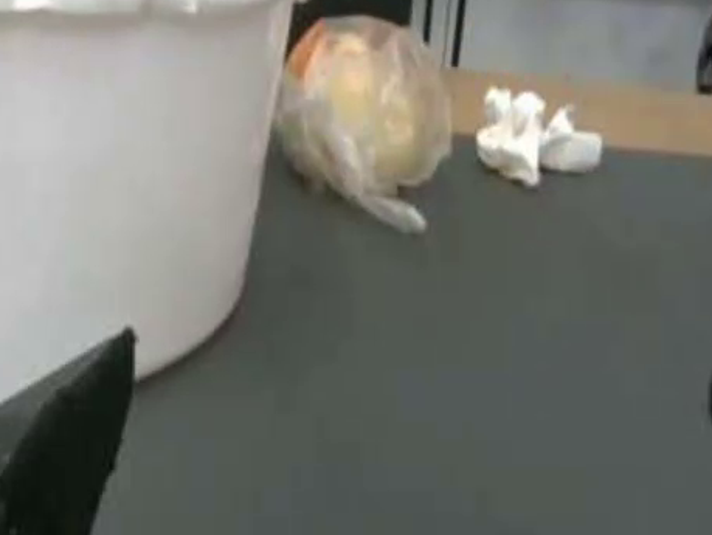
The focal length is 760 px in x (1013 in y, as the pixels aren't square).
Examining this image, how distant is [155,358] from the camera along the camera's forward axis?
0.23m

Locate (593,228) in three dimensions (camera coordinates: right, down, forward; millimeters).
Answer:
(128, -15, 408)

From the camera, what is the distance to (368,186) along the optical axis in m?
0.37

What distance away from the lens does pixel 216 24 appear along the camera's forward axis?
0.21 metres

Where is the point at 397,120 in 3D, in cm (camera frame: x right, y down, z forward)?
(2.1, -5.5, 39.2)

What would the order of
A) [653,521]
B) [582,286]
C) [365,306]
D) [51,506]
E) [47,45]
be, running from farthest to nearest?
[582,286], [365,306], [653,521], [47,45], [51,506]

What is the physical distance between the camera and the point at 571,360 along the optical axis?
285 millimetres

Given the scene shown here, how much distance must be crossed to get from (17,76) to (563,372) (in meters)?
0.19

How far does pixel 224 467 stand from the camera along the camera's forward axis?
20.8 cm

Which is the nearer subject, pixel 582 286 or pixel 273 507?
pixel 273 507

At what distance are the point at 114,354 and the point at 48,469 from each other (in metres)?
0.02

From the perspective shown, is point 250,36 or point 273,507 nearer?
point 273,507

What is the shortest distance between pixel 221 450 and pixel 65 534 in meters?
0.11

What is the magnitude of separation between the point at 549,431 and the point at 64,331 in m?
0.15

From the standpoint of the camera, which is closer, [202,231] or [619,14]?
[202,231]

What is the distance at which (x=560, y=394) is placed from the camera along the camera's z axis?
0.860ft

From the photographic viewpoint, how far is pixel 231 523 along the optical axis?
0.624 ft

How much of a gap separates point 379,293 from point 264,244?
2.31 inches

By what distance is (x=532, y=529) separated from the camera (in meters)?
0.20

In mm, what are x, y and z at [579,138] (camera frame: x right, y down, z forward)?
(143, -61, 490)

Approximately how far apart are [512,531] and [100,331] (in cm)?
12.2

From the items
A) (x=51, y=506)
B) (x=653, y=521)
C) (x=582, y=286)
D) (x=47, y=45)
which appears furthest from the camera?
(x=582, y=286)

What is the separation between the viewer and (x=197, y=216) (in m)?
0.23
